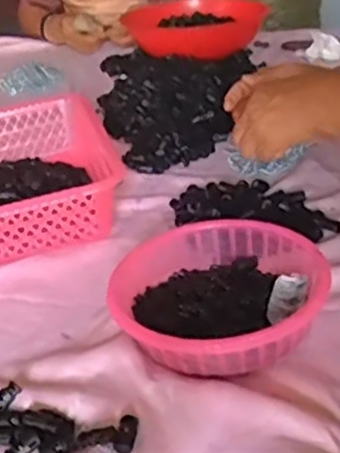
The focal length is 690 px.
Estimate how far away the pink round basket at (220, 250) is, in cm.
57.0
